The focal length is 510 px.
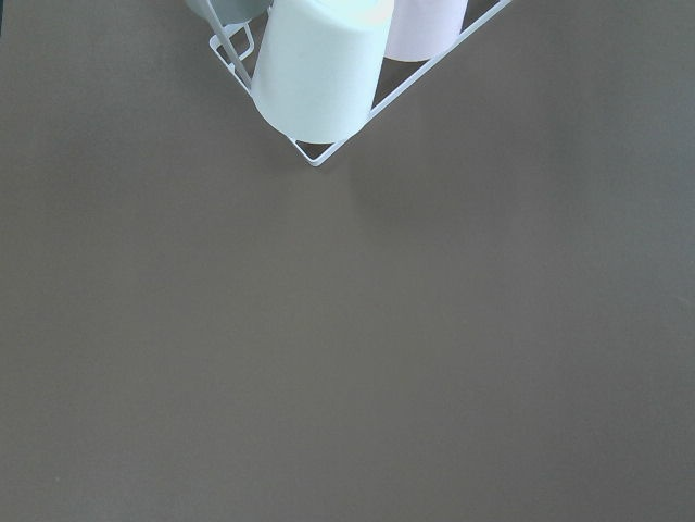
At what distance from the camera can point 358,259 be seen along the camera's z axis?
1.259ft

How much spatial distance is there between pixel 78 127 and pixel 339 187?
21.4cm

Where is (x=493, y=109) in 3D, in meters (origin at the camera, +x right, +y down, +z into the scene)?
(0.112, -0.119, 0.389)

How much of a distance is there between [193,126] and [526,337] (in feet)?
0.990

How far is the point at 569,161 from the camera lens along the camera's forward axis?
382mm

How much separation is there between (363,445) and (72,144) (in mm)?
326

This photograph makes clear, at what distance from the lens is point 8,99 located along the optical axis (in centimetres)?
40.7

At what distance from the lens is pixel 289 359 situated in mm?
380

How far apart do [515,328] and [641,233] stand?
11.8 centimetres

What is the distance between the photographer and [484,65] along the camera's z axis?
392 mm

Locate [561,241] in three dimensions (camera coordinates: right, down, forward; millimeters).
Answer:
(160, -17, 378)

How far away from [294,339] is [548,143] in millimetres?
244

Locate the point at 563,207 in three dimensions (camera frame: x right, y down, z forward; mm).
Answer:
(162, -43, 380)

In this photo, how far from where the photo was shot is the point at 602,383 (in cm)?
36.8

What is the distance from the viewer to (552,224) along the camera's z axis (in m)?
0.379

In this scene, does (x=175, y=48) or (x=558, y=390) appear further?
(x=175, y=48)

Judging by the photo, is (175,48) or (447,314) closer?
(447,314)

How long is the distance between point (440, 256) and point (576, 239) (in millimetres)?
102

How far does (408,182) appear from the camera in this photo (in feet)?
1.269

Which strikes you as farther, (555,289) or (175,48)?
(175,48)

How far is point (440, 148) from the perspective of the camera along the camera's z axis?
388 mm
